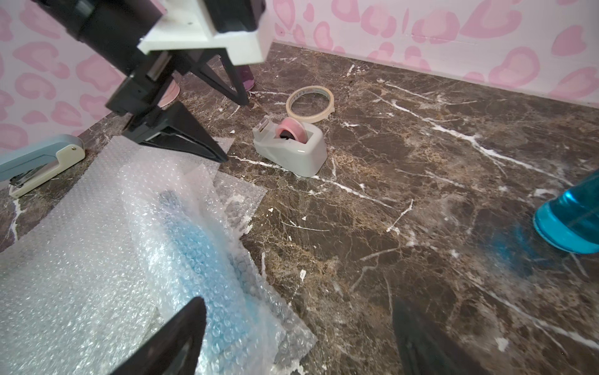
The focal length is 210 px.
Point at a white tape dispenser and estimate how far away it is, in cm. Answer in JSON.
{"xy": [290, 143], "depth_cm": 29.1}
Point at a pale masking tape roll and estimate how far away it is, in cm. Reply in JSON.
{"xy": [321, 90], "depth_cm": 41.2}
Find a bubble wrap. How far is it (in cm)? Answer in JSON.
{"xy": [80, 314], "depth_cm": 27.1}
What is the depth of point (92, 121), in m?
0.576
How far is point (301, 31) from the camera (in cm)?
54.5
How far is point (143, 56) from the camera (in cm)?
16.2
